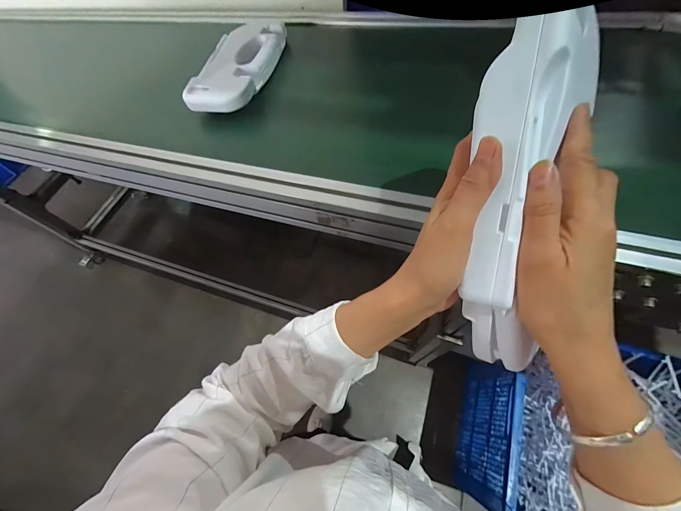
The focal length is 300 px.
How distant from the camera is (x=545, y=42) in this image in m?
0.17

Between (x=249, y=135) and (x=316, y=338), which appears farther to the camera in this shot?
(x=249, y=135)

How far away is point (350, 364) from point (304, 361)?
4.0 cm

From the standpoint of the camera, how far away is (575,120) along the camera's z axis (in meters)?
0.19

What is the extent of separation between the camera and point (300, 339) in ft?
0.84

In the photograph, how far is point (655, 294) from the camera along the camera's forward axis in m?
0.34

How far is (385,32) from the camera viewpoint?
0.62 metres

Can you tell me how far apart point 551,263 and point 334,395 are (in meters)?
0.20

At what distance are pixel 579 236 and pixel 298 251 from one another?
4.722 ft

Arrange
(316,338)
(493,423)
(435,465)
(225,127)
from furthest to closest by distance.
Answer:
(435,465) > (493,423) > (225,127) > (316,338)

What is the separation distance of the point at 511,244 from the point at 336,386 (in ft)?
0.62

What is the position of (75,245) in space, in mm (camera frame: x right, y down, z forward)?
(-1441, -56, 1616)

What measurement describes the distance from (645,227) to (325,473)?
841mm

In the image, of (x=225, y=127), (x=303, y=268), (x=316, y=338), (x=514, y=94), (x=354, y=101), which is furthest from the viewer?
(x=303, y=268)

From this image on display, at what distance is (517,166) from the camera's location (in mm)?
176

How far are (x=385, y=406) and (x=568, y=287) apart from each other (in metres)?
1.29

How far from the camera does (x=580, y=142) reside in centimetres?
18.2

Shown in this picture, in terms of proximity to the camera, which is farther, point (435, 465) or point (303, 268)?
point (303, 268)

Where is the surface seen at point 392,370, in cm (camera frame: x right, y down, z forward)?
(23.3, 51.8, 133.6)

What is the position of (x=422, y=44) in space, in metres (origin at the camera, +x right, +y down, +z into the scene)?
(0.174, -0.446, 0.627)

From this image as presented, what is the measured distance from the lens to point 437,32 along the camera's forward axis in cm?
61.9

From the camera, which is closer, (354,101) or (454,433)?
(354,101)

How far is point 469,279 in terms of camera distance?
19.5cm
